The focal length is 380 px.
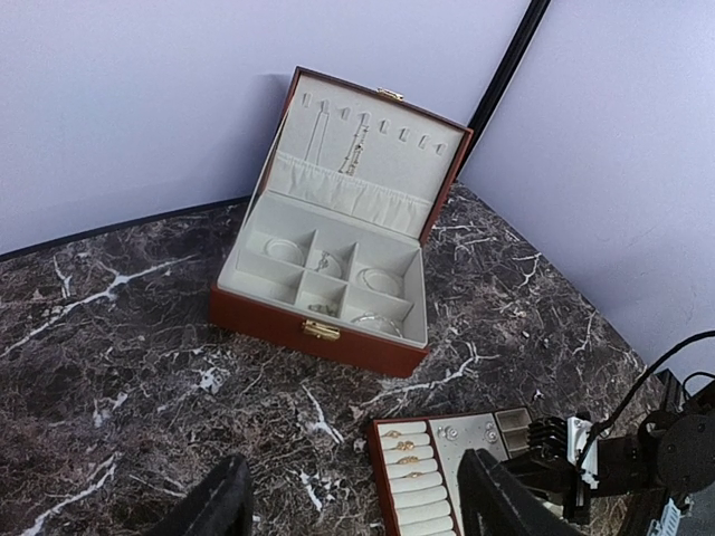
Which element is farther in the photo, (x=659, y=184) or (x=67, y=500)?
(x=659, y=184)

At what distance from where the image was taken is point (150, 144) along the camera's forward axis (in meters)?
0.416

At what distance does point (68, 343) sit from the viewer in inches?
12.26

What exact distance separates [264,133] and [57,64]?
0.304 metres

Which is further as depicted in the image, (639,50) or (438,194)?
(639,50)

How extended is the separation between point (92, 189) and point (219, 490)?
46.4 cm

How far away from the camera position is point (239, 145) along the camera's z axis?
510 millimetres

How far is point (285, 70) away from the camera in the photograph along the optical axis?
0.464 metres

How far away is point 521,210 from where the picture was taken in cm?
85.1

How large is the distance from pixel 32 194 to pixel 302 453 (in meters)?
0.421

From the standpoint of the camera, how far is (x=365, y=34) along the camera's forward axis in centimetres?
49.4

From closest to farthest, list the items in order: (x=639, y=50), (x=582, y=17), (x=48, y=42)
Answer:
(x=48, y=42) < (x=639, y=50) < (x=582, y=17)

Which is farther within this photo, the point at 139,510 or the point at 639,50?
the point at 639,50

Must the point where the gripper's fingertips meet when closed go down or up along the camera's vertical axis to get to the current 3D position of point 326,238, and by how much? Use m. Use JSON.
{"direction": "up", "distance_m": 0.096}

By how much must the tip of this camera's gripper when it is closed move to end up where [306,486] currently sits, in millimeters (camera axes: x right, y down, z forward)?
(-40, 139, 212)

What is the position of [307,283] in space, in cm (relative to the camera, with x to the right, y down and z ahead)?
(-4.8, 1.6, 45.1)

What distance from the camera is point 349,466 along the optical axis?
13.04 inches

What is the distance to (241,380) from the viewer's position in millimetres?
360

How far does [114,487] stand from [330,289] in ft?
1.031

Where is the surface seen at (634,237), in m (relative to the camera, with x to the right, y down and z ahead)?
(0.601, -0.068, 0.650)

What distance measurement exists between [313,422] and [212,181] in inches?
14.27

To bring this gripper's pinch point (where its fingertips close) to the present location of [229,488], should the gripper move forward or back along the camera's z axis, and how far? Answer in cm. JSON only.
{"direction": "back", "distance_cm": 2.1}

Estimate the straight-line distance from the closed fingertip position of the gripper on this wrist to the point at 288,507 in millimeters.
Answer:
251

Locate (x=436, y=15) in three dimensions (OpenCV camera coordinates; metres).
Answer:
(0.148, -0.429, 0.538)

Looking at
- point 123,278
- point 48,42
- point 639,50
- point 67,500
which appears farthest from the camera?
point 639,50

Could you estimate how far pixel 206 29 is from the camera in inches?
13.98

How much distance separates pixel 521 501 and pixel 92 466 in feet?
1.098
